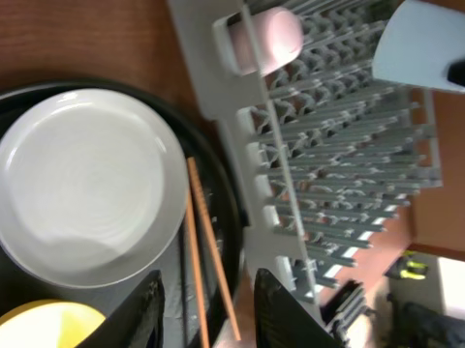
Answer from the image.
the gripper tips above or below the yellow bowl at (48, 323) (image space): above
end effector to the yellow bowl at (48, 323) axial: 12.4 centimeters
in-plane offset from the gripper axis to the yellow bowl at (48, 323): left: 14.7 centimeters and down: 17.4 centimeters
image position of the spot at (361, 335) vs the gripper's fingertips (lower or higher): lower
